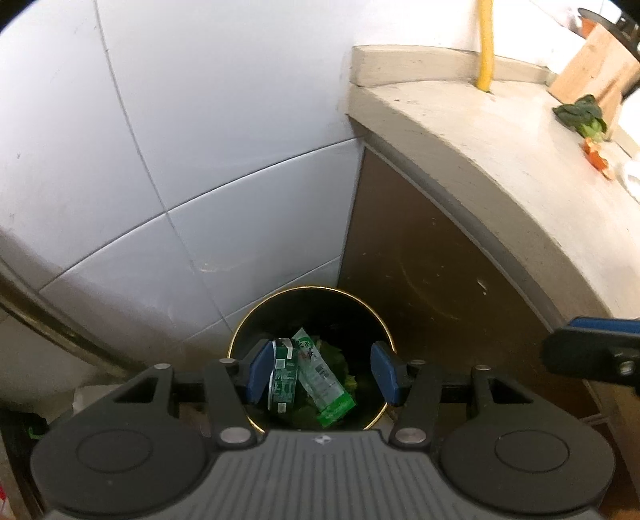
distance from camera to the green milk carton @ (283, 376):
47 cm
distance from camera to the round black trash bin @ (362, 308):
43 cm
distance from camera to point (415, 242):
33 cm
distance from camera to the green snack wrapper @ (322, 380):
48 cm
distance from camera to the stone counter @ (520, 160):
20 cm
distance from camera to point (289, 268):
45 cm
